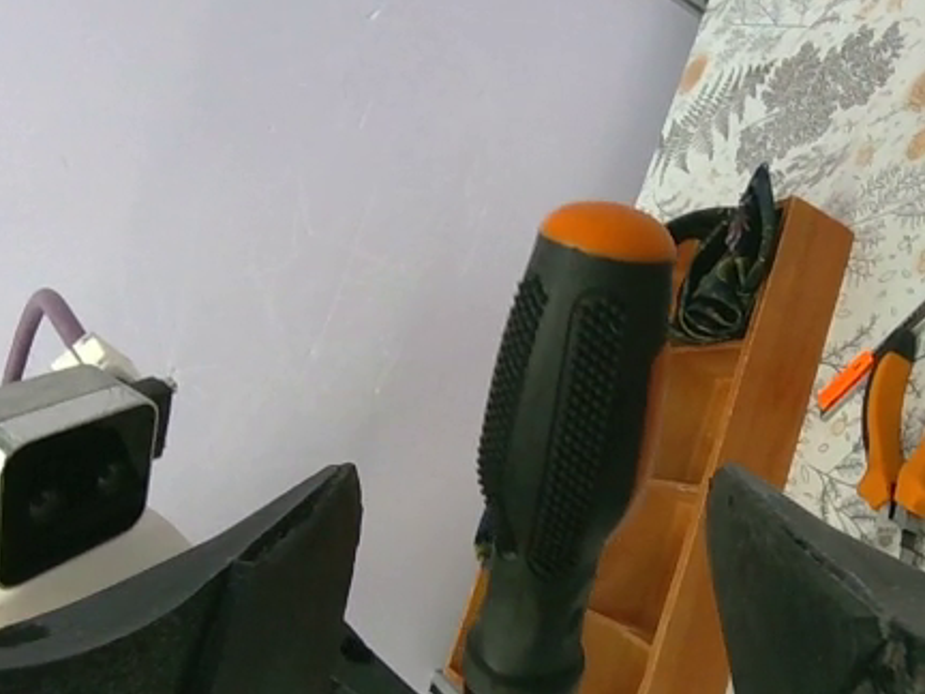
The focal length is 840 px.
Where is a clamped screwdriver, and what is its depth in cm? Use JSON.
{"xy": [577, 388], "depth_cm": 13.2}
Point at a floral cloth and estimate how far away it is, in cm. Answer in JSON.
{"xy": [829, 73], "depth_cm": 57.4}
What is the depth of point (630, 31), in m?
0.836
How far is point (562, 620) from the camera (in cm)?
15.2
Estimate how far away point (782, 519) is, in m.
0.114
